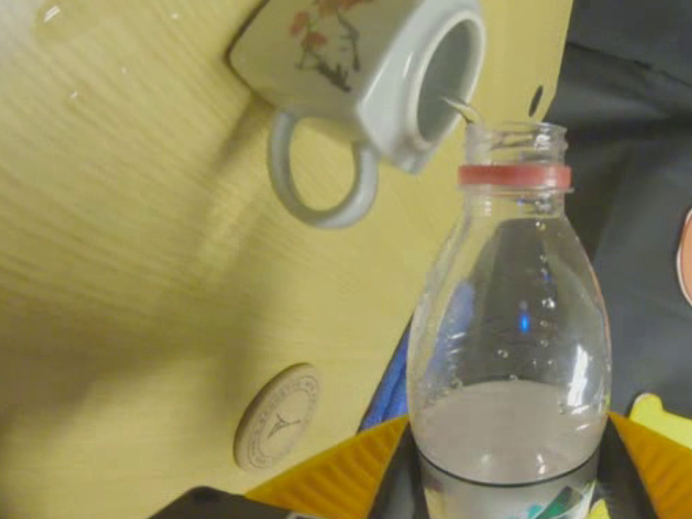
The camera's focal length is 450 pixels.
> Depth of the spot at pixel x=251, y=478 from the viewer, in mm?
322 millimeters.
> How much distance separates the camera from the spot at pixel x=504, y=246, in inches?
4.0 inches.
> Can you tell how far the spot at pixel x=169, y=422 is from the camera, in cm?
22.0 centimeters.
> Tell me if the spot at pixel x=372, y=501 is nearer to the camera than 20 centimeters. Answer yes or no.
Yes.
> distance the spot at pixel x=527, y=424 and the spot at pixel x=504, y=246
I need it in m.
0.050 meters.
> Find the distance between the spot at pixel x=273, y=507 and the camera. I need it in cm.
8.2 centimeters.
